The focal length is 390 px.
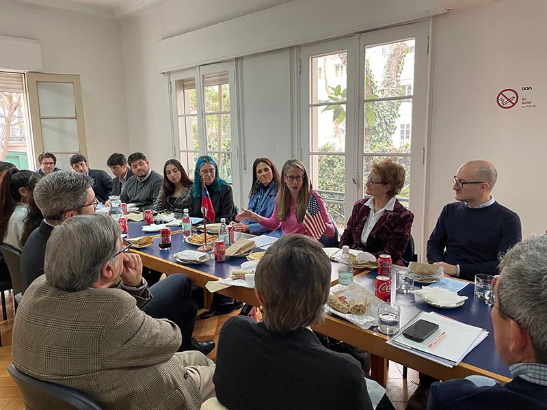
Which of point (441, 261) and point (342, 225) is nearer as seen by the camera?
point (441, 261)

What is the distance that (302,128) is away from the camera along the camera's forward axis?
4.20 metres

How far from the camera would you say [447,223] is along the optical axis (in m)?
2.40

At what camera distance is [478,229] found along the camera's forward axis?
2.25 meters

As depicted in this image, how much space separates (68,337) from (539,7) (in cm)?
333

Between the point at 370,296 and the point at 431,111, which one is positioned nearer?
the point at 370,296

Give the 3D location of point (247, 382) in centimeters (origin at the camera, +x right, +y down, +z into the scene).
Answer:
(-7, 46, 100)

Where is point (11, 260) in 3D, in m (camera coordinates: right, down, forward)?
(-1.60, 0.34, 2.40)

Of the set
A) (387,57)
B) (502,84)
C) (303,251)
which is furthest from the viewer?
(387,57)

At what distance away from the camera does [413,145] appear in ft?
11.1

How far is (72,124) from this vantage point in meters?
5.71

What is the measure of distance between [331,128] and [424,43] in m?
1.14

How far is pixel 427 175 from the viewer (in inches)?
131

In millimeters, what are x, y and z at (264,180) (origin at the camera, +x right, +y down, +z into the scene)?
(-81, -214, 3451)

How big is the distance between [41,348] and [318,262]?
0.80 metres

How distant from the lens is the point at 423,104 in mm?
3270

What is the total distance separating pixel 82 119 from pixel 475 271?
5.55 metres

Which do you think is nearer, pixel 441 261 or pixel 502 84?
pixel 441 261

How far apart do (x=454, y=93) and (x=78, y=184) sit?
110 inches

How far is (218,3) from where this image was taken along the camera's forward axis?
4719mm

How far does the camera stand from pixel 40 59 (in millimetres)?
5391

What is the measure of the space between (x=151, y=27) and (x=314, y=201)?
4.28 meters

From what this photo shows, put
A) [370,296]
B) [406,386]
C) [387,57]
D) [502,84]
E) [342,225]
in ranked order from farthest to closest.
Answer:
1. [342,225]
2. [387,57]
3. [502,84]
4. [406,386]
5. [370,296]
